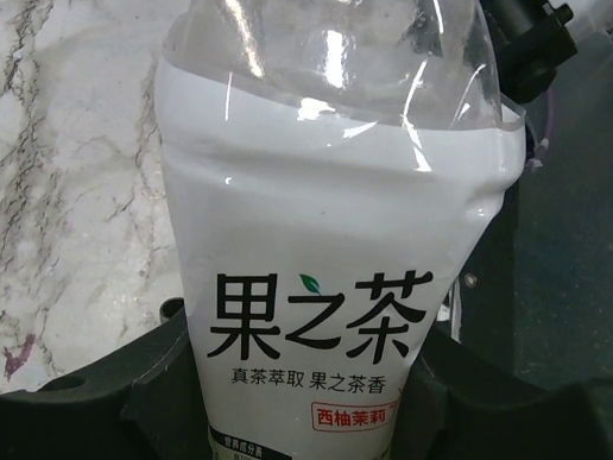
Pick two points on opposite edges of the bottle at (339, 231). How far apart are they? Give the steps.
Real size ~ 5.5 cm
Endpoints: (175, 231), (481, 231)
Apparent size = 481 - 175 = 306 px
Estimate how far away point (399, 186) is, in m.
0.07
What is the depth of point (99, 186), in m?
0.34
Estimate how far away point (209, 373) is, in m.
0.10
